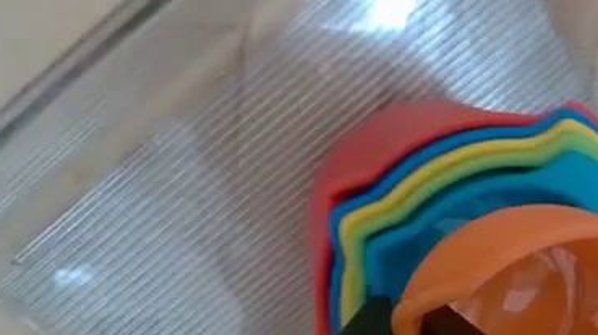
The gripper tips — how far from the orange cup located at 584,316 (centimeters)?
approximately 5.9 cm

